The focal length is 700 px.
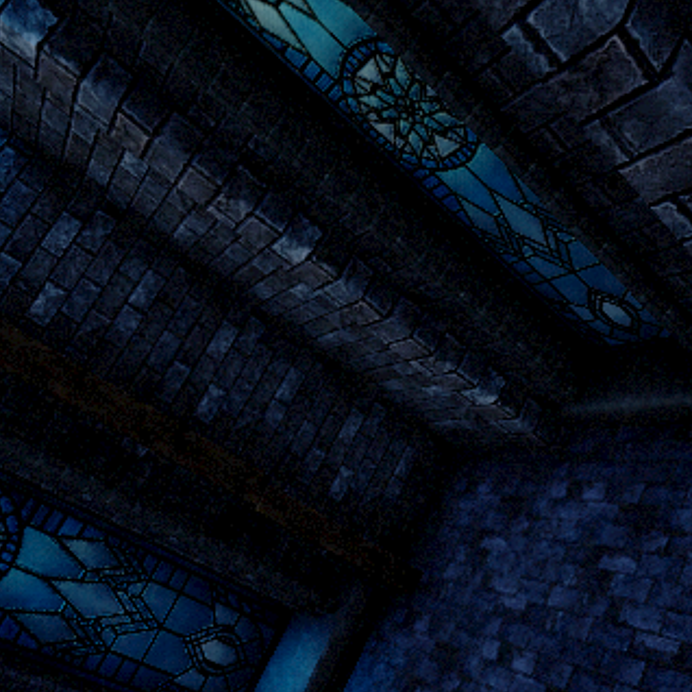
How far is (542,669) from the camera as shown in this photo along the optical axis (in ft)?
15.4

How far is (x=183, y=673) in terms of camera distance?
640 centimetres

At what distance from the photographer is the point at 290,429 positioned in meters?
6.81

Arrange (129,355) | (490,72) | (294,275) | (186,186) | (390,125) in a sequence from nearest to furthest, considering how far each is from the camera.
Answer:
(490,72) < (390,125) < (186,186) < (294,275) < (129,355)

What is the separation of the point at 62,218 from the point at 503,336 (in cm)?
374

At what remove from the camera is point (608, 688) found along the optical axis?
414cm

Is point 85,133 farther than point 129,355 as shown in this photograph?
No

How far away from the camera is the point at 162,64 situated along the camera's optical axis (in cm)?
471

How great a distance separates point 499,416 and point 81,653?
425cm

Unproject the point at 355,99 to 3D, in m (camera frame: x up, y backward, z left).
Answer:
(1.38, -4.42, -0.09)

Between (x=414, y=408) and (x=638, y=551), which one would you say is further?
(x=414, y=408)

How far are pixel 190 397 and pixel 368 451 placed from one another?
1852mm

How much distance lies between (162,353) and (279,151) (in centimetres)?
252

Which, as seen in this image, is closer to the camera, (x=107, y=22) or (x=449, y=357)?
(x=107, y=22)

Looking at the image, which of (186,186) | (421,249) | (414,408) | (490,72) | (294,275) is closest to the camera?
(490,72)

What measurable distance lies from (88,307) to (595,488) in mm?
4468

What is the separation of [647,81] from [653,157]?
0.35m

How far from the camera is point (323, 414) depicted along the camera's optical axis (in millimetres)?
6986

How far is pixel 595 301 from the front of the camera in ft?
15.8

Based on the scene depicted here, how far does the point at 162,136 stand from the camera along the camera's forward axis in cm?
494

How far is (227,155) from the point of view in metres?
5.11

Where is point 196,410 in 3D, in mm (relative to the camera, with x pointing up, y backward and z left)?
(-632, -6472, 1307)

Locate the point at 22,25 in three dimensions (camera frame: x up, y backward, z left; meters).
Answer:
(1.77, -4.70, 1.81)
